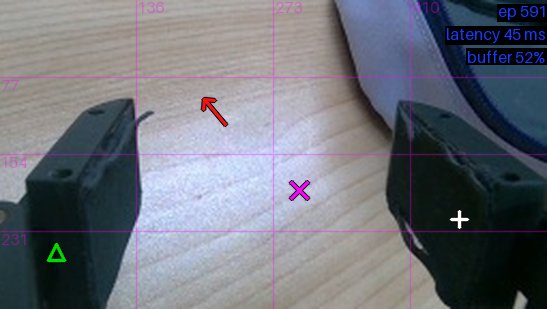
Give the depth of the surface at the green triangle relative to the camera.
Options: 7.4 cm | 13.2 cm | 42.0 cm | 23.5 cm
7.4 cm
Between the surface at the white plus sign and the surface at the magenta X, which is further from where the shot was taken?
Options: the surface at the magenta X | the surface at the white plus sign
the surface at the magenta X
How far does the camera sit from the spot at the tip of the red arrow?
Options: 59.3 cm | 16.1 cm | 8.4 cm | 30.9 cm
16.1 cm
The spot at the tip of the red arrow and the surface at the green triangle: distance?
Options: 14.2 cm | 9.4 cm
9.4 cm
